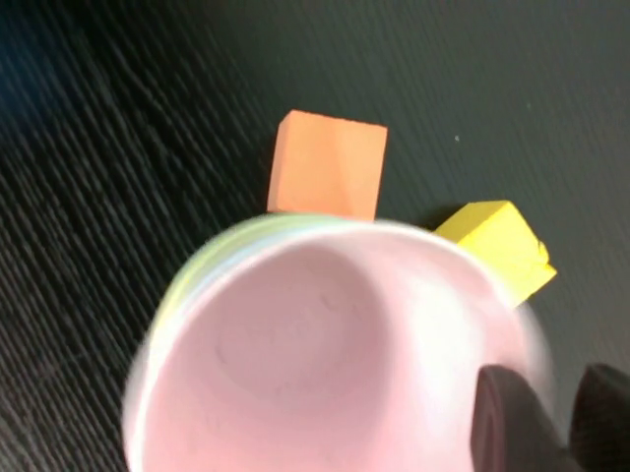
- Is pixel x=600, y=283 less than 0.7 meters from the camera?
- Yes
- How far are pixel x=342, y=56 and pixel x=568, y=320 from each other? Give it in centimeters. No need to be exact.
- 16 centimeters
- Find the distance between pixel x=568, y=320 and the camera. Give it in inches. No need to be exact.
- 11 inches
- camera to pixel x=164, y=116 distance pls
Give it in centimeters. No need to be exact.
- 23 centimeters
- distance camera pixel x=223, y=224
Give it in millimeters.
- 240 millimeters
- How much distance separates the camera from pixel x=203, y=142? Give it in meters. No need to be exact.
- 0.24 meters
